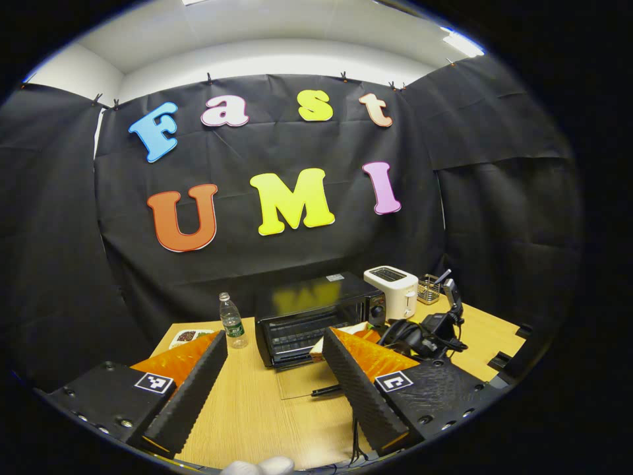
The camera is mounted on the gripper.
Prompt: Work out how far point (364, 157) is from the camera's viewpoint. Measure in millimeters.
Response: 939 mm

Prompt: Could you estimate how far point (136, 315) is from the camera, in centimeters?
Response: 58.9 cm

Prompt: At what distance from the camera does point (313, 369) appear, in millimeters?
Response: 428 mm

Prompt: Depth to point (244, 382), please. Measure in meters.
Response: 0.367 m

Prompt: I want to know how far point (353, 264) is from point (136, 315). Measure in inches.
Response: 39.3 in

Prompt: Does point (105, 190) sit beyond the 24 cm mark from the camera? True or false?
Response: true

